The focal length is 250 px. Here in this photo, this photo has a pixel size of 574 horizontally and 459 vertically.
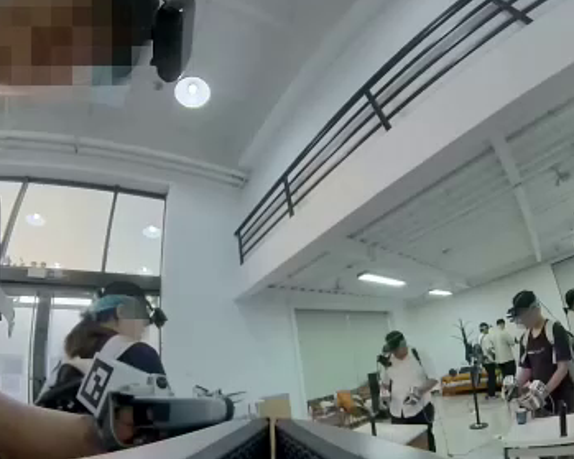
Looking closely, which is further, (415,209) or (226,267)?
(226,267)

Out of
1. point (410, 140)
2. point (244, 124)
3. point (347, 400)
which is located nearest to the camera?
point (410, 140)

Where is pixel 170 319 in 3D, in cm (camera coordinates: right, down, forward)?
(-170.5, 125.3, 321.1)

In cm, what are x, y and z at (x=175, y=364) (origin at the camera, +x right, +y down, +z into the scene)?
(-158.1, 182.5, 292.1)

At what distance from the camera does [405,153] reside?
1.92 metres

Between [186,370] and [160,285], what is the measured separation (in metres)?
1.39

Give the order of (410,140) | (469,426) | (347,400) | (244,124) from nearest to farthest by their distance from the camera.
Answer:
1. (410,140)
2. (469,426)
3. (347,400)
4. (244,124)

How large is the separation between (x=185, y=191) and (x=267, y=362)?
3334 mm

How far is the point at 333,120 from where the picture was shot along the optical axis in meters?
2.89

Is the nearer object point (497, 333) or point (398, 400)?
point (398, 400)

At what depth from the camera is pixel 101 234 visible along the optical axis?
11.500ft

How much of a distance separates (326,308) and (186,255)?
3007 millimetres

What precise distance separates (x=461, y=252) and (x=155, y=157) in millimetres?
5421

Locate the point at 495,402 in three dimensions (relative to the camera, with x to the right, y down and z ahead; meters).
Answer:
(4.244, 3.064, 3.310)

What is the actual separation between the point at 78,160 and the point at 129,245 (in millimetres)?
1702

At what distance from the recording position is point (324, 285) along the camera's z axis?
4.67m

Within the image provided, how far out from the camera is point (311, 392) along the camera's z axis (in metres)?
3.87

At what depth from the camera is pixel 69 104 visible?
10.372ft

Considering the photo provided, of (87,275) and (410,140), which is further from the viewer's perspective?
(87,275)

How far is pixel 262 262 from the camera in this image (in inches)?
135.07

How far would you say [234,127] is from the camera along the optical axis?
449.8cm

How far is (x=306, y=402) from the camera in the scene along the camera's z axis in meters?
3.65

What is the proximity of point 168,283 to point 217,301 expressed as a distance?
2.709 ft
